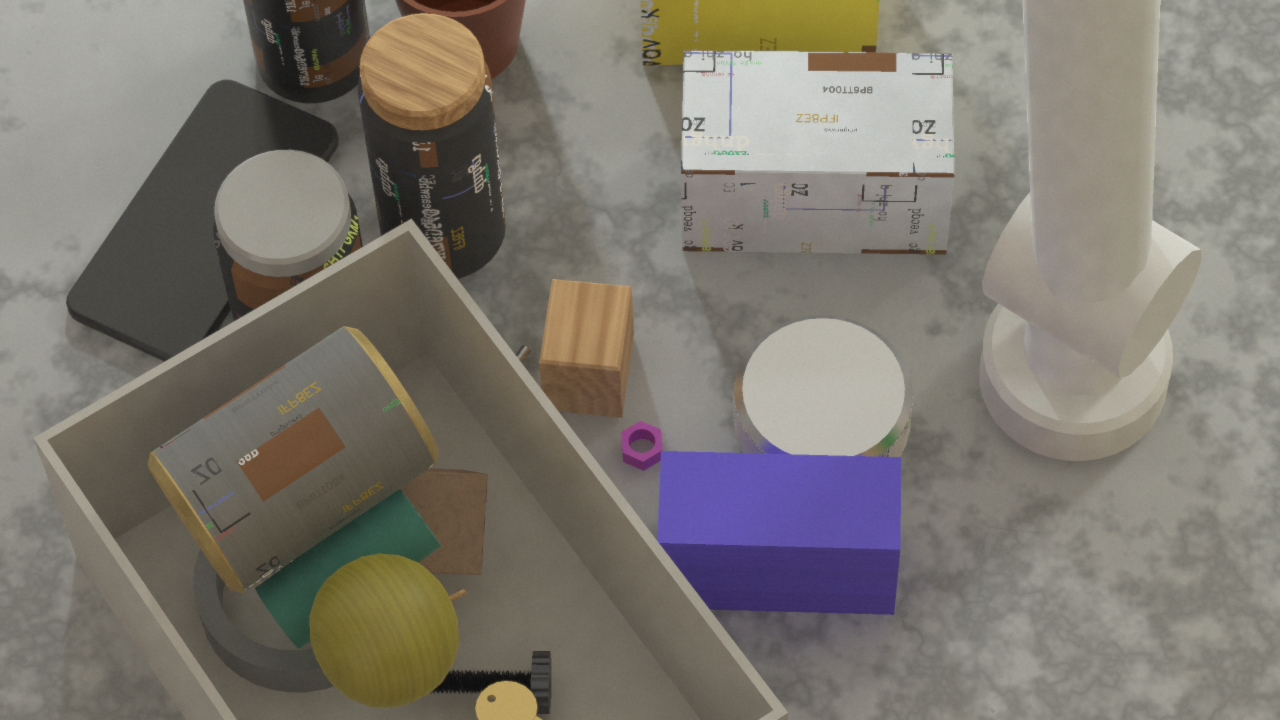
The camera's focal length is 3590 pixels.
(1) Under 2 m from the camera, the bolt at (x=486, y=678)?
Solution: Yes.
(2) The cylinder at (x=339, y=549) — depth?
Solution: About 1.59 m.
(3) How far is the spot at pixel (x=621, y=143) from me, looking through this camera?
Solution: About 1.81 m.
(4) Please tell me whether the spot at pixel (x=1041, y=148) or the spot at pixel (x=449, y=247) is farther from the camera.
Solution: The spot at pixel (x=449, y=247).
